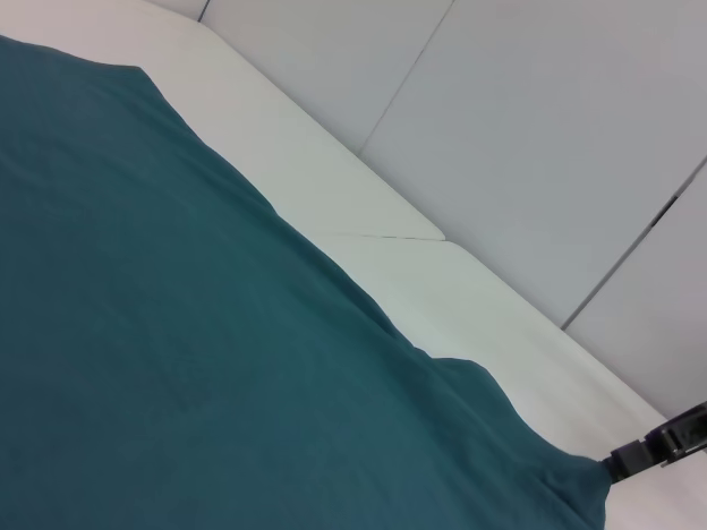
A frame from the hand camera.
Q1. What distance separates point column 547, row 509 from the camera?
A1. 0.46 meters

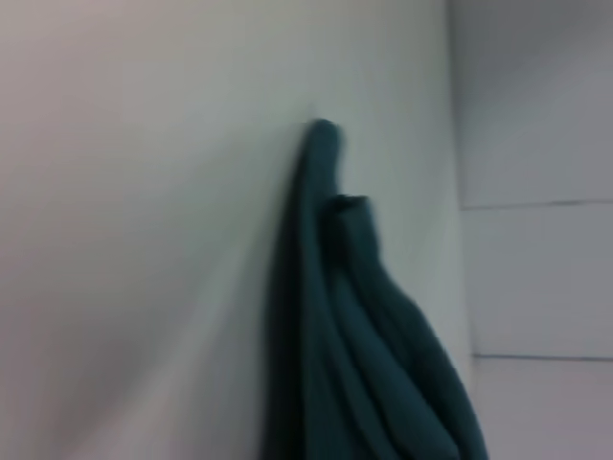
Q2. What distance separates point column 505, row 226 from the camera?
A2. 1.07 meters

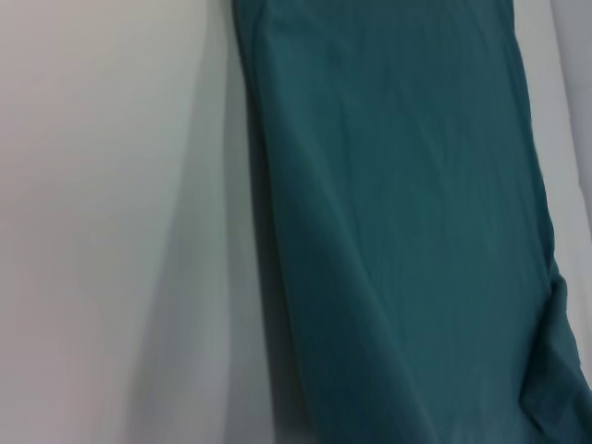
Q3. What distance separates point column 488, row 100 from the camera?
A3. 0.56 meters

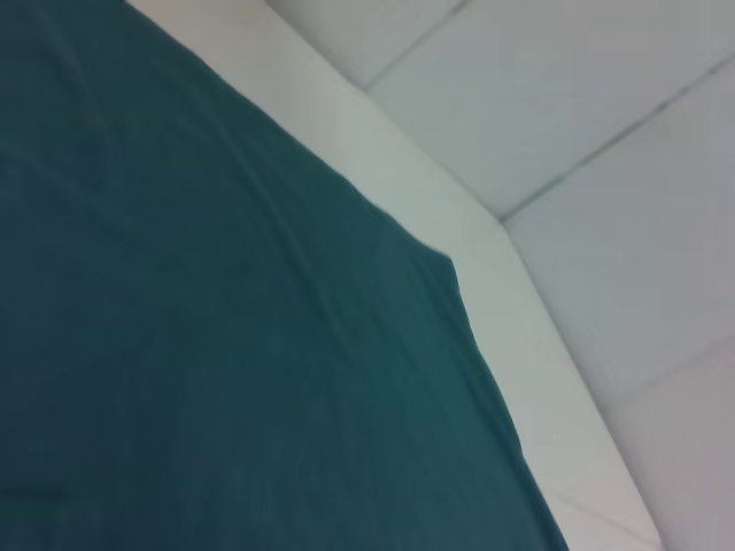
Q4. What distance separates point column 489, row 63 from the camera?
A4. 0.97 meters

